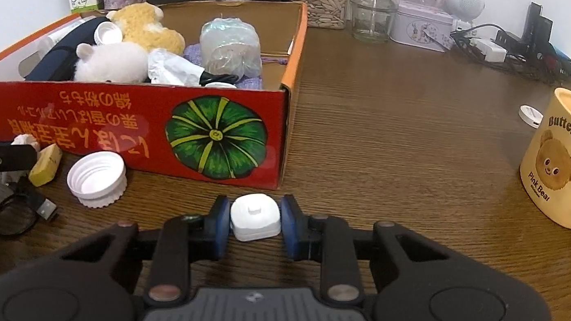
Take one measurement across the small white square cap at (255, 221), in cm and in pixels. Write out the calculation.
True size ≈ 2.3 cm
Edge pixels: (252, 194), (257, 240)
Size in the image = sqrt((257 - 252)^2 + (240 - 194)^2) = 46 px
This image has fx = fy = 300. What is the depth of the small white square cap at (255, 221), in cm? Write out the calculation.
Distance from the camera = focal length * true size / size in the image = 300 * 2.3 / 46 = 15.0 cm
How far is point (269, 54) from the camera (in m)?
0.36
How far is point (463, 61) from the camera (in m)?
0.39
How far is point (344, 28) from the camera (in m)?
0.49
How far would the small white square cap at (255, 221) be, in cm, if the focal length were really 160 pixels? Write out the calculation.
Distance from the camera = focal length * true size / size in the image = 160 * 2.3 / 46 = 8.0 cm
